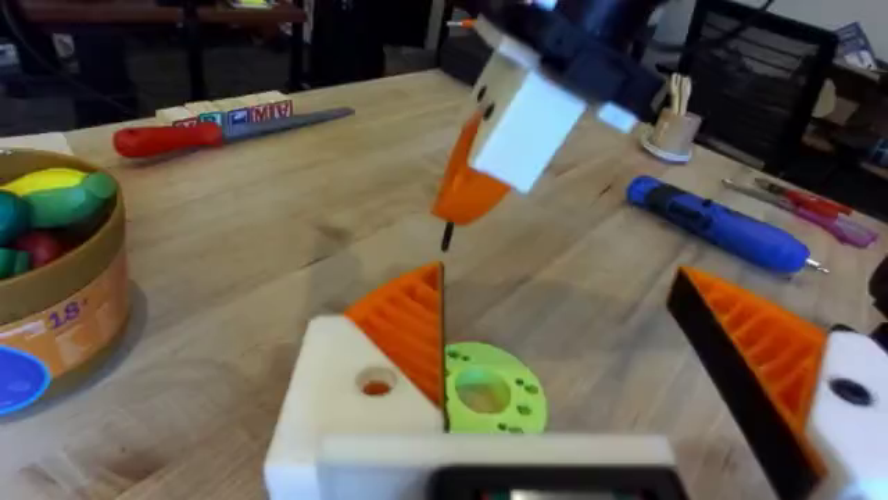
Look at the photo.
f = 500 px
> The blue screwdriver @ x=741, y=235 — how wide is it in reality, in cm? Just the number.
4.4
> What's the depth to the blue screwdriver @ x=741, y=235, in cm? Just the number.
57.0
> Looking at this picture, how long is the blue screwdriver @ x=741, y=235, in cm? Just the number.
25.0
